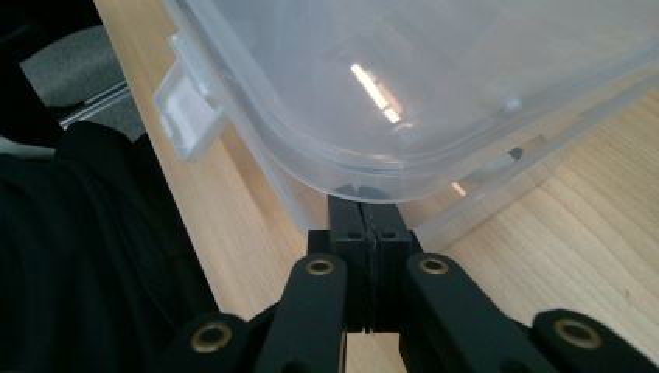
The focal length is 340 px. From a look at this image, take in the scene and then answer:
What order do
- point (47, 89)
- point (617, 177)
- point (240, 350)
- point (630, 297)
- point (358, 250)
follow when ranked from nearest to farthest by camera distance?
point (240, 350) < point (358, 250) < point (630, 297) < point (617, 177) < point (47, 89)

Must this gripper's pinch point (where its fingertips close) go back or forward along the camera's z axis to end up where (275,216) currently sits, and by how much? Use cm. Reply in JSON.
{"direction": "forward", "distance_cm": 14.3}

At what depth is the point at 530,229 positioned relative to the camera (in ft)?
0.72

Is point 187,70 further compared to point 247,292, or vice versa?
point 247,292

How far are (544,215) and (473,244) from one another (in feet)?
0.17

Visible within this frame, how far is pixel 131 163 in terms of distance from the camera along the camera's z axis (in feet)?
1.08

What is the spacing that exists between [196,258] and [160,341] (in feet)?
0.20

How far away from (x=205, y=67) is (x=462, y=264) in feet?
0.65

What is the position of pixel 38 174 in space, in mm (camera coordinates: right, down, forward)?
(-234, -9, 270)

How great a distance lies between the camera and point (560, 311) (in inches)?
2.27

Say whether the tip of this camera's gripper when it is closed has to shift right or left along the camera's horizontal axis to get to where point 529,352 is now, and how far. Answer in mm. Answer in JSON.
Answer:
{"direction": "right", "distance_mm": 20}

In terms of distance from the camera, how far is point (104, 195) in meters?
0.29

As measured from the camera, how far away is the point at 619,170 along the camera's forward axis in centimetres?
22.7

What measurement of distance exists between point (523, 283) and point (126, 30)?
46.6 centimetres

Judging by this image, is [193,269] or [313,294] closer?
[313,294]

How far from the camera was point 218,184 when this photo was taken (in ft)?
0.91

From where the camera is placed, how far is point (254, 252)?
0.807ft

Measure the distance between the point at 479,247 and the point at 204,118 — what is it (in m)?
0.19

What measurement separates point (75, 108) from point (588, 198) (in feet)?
4.79

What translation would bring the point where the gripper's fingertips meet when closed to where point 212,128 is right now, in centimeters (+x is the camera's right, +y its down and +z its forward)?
(-7.8, -4.1, 8.9)

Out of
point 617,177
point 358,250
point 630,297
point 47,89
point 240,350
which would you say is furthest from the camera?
point 47,89

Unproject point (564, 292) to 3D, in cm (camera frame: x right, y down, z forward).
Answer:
(14.2, 6.4, 20.2)

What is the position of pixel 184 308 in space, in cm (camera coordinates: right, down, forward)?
(-11.0, 9.3, 25.5)

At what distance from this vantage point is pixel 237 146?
0.29 metres

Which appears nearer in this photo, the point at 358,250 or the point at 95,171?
the point at 358,250

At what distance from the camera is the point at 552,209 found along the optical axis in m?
0.22

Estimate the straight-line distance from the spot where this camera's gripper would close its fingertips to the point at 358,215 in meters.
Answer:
0.02
